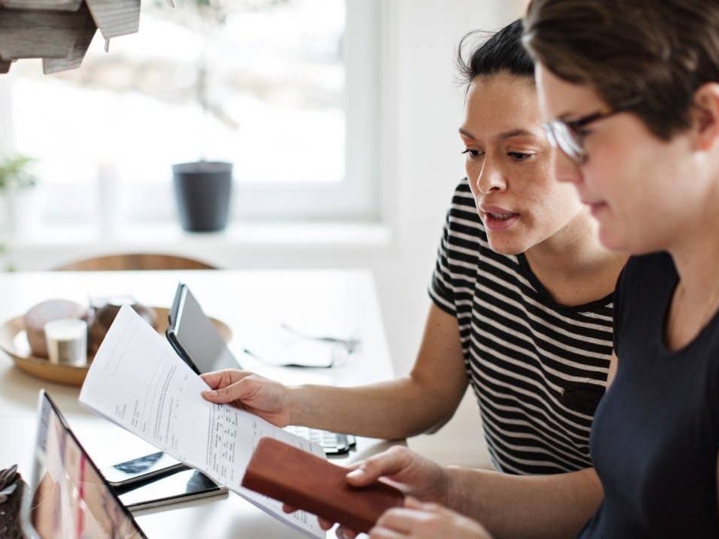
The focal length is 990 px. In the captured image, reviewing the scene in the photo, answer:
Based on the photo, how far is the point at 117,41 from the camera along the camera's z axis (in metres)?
2.95

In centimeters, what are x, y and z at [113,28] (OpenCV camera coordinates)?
(-26, -25, 104)

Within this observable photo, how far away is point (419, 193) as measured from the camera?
2.82 m

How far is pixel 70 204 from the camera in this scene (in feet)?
10.1

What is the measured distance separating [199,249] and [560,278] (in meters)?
1.64

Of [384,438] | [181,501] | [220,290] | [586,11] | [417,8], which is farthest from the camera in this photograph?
[417,8]

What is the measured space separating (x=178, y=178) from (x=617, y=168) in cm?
216

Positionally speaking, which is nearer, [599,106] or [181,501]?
[599,106]

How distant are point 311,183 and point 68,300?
1.41m

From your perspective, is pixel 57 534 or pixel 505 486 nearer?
pixel 57 534

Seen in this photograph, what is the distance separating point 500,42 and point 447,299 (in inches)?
18.2

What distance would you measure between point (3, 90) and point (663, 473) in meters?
2.55

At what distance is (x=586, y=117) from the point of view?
2.68 ft

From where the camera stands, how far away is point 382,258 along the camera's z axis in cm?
289

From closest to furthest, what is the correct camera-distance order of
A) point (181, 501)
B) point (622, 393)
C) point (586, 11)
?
point (586, 11)
point (622, 393)
point (181, 501)

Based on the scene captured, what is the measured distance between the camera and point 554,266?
1.41 m

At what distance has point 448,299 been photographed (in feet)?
5.27

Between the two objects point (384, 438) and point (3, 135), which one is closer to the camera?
point (384, 438)

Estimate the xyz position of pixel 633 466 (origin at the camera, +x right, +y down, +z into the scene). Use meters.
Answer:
(0.25, 0.18, 0.90)

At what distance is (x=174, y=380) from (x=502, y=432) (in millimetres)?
592

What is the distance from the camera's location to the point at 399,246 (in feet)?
9.41

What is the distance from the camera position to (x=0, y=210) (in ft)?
9.64

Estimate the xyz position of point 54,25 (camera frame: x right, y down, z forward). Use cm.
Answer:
(-32, -26, 103)
